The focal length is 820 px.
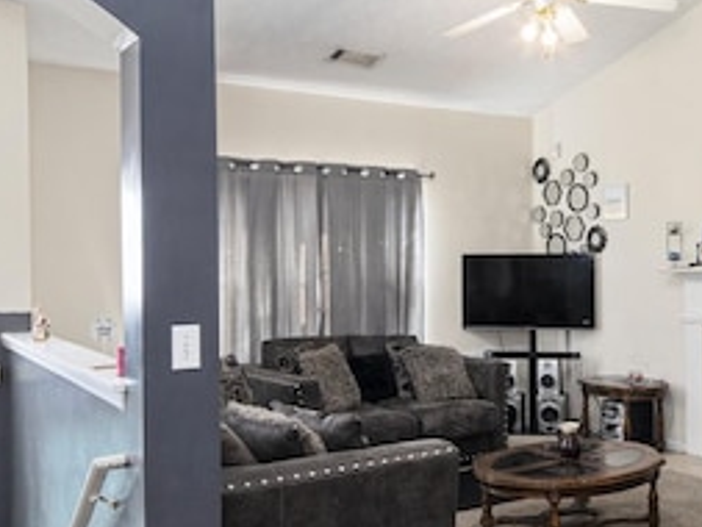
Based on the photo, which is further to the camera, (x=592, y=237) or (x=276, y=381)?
(x=592, y=237)

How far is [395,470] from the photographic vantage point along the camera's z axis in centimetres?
309

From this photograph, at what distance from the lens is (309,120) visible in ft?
22.0

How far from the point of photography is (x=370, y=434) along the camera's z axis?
5.40m

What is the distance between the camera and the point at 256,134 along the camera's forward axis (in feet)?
21.3

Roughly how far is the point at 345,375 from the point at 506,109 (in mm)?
3060

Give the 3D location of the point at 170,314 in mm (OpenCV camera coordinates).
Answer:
(-505, 153, 2397)

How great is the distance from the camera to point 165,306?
2.39m

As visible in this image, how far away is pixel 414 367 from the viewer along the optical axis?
6064mm

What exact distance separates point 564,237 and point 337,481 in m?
4.80

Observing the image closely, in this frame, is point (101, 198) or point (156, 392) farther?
point (101, 198)

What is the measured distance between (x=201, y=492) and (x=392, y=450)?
96 centimetres

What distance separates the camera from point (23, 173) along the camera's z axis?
4831 mm

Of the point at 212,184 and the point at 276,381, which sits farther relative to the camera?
the point at 276,381

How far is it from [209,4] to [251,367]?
373 centimetres

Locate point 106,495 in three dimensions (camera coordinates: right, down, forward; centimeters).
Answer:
(-77, 75, 269)

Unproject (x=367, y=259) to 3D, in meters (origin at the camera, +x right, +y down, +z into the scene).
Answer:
(0.16, -0.02, 6.76)

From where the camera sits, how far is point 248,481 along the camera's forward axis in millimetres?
2843

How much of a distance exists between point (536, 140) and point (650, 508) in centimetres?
418

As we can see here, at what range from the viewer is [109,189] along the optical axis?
5.79 meters

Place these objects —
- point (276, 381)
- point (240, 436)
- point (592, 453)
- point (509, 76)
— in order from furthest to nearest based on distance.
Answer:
point (509, 76), point (276, 381), point (592, 453), point (240, 436)

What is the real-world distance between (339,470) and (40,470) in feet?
5.51

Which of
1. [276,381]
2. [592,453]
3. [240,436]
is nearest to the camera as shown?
[240,436]
